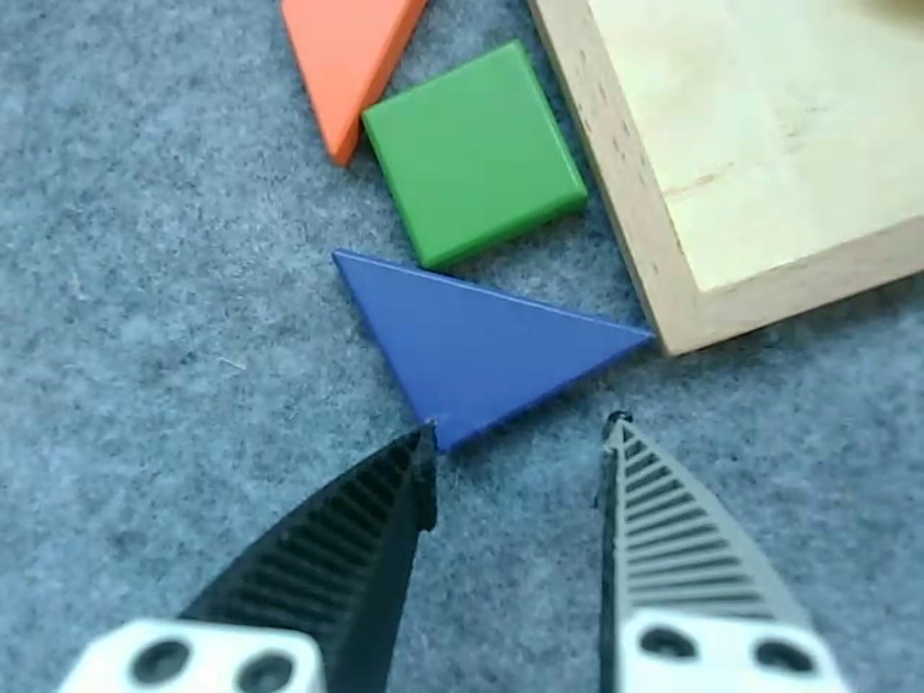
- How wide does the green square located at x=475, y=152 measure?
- 1.4 in
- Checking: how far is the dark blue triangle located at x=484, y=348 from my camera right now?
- 4.9 in
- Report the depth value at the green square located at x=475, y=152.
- 5.0 in
